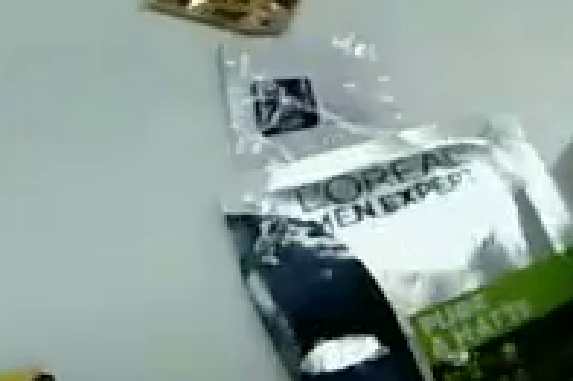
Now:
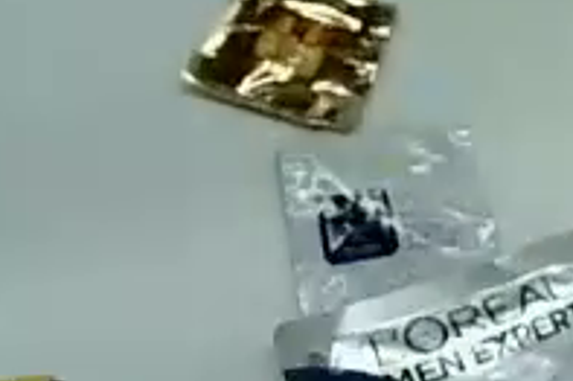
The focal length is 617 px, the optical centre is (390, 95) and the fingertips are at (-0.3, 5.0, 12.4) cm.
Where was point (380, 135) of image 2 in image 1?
[304, 38]
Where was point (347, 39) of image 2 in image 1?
out of view
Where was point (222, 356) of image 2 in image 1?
[172, 218]
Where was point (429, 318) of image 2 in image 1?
[345, 176]
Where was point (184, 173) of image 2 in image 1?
[137, 80]
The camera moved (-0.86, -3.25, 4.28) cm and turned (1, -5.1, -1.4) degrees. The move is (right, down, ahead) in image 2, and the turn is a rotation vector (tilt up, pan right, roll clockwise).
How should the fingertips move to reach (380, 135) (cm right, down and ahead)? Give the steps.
In image 1: (304, 38)
Lens distortion: small
Without the rotation = (304, 38) rotated by (-1, 5.1, 1.4) degrees = (361, 48)
Shift in y = 48 - 135 = -87 px
Pixels from centre = 48 - 95 = -47 px
Depth = (focal length * move down - pixels from centre * move ahead) / shift = (617 * (-3.25) - (-47) * 4.28) / (-87) = (-2005.25 - (-201.16)) / (-87) = -1804.09 / (-87) = 20.7 cm
Right of the camera = (x - centre x) * depth / focal length = (380 - 390) * 20.7 / 617 = -0.3 cm
Down from the camera = (y - centre y) * depth / focal length = (135 - 95) * 20.7 / 617 = 1.3 cm
Offset = (right, down, depth) - fingertips = (-0.3, 1.3, 20.7) - (-0.3, 5.0, 12.4) = (0.0, -3.7, 8.3) cm
Would closing now pinch that exact spot? no
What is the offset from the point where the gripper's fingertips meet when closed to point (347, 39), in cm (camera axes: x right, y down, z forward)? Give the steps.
In image 1: out of view, so can't triangulate
Estimated depth: about 22.7 cm
Right of the camera = (x - centre x) * depth / focal length = (347 - 390) * 22.7 / 617 = -1.6 cm
Down from the camera = (y - centre y) * depth / focal length = (39 - 95) * 22.7 / 617 = -2.1 cm
Offset = (right, down, depth) - fingertips = (-1.6, -2.1, 22.7) - (-0.3, 5.0, 12.4) = (-1.3, -7.1, 10.3) cm
Would closing now pinch that exact spot? no
